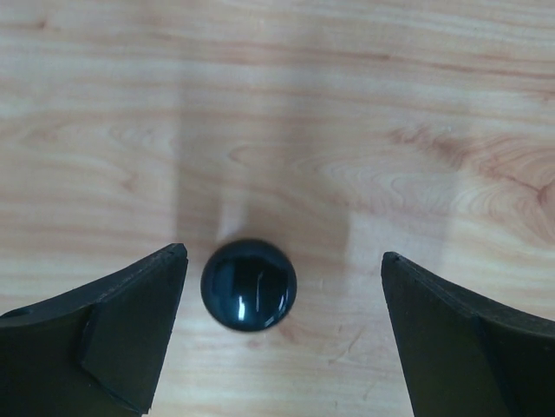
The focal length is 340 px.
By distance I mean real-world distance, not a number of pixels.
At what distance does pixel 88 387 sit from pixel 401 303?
0.321 feet

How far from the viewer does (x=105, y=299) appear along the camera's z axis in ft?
0.279

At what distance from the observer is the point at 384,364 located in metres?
0.196

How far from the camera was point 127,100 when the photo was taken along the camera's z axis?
6.84 inches

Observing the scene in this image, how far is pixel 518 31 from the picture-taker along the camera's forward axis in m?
0.169

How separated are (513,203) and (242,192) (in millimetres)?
147

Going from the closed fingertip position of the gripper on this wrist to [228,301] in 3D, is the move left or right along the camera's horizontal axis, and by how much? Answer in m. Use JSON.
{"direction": "left", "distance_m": 0.026}

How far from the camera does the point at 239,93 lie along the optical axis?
17.3cm

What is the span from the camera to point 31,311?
7.5 cm

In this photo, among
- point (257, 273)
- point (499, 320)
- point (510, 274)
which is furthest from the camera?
point (510, 274)

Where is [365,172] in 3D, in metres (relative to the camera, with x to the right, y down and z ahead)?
(0.044, -0.021, 0.179)

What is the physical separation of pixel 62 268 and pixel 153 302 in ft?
0.353

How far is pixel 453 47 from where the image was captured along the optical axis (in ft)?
0.558

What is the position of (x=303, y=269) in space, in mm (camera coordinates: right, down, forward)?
(12, 32, 187)

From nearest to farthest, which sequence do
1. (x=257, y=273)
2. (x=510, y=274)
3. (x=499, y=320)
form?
(x=499, y=320)
(x=257, y=273)
(x=510, y=274)

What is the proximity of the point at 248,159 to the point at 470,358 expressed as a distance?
0.133 metres

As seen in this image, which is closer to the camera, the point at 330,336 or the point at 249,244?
the point at 249,244

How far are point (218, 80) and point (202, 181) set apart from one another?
2.06 inches

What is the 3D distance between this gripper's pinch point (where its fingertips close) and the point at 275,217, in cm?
3.7

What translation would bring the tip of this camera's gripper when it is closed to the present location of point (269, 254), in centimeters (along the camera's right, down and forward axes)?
(-0.6, 0.3, 2.0)

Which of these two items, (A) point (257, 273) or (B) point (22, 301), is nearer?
(A) point (257, 273)

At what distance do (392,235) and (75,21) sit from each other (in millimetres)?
197

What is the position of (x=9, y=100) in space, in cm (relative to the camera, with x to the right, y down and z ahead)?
(-14.2, -5.8, 17.4)

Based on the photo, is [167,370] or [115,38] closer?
[115,38]

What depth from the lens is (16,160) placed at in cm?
17.8

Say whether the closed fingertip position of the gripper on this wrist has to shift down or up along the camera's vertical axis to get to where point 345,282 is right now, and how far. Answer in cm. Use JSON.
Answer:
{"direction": "down", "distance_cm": 2.1}

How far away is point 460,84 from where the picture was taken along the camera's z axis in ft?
0.566
